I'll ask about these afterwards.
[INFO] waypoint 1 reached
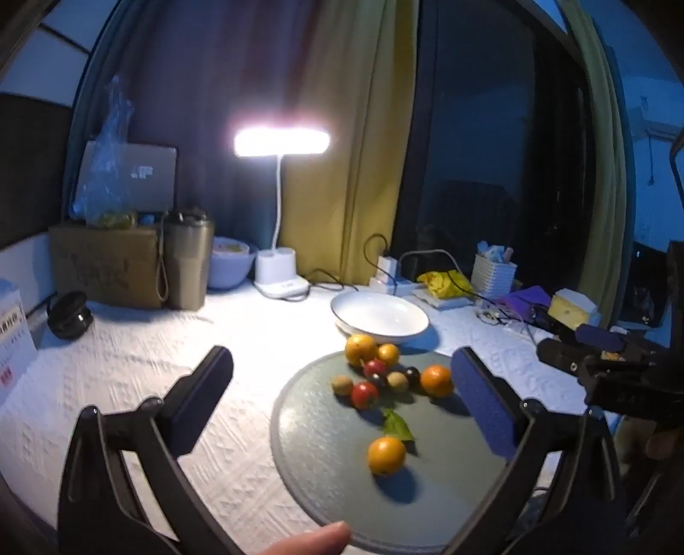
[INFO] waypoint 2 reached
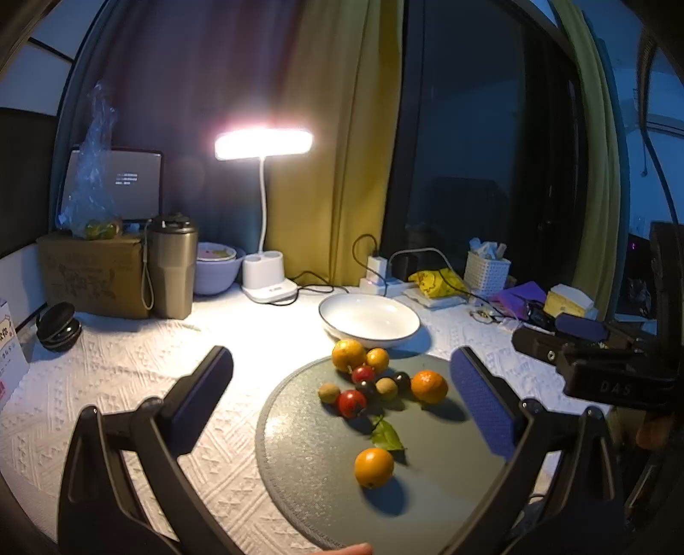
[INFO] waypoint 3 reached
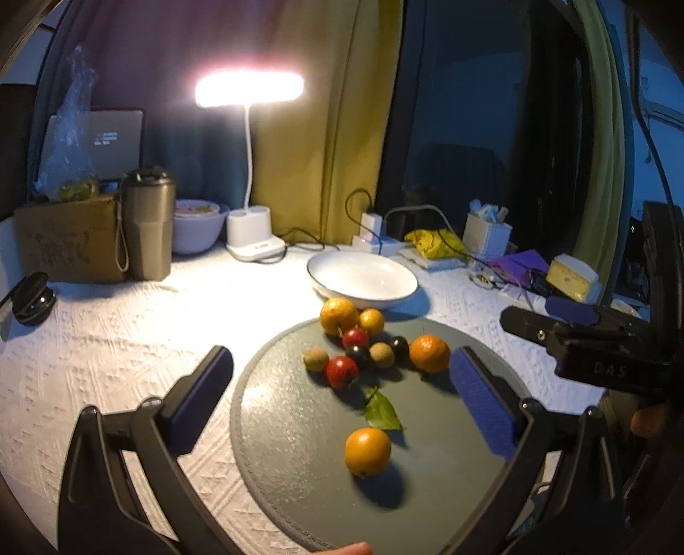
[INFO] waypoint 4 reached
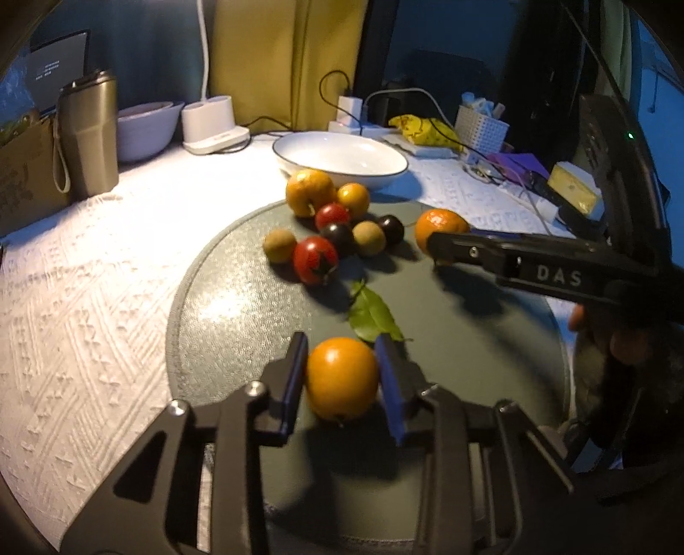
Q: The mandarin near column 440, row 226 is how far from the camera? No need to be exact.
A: 17 cm.
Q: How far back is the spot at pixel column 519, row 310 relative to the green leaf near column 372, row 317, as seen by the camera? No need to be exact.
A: 3 cm.
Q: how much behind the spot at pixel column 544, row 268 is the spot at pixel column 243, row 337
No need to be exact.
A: 6 cm.
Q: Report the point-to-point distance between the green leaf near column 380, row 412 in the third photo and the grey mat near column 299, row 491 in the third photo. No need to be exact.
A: 10 cm.
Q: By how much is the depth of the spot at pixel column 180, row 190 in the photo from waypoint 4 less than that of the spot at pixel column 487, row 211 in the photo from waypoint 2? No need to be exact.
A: 59 cm.
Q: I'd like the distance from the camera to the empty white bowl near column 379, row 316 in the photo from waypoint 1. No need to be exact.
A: 49 cm.
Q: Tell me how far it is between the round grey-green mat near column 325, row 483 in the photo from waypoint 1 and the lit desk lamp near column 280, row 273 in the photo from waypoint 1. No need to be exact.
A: 43 cm.
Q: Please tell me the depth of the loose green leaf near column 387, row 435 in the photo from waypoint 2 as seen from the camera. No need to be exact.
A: 22 cm.
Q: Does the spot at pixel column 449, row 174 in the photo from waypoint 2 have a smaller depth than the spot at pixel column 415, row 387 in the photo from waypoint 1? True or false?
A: False.
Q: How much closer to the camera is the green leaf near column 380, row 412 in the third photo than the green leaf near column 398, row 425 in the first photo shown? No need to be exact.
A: 3 cm.
